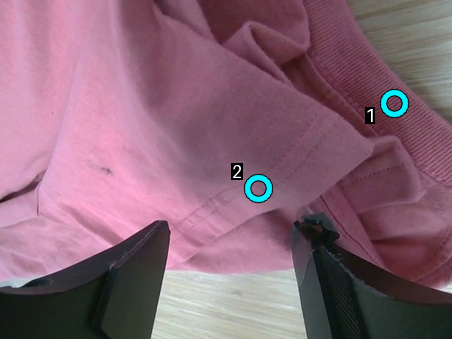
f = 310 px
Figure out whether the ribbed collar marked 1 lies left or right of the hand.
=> right
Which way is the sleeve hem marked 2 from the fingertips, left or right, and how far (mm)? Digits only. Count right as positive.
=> 13
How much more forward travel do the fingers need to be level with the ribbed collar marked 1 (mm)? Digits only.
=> 12
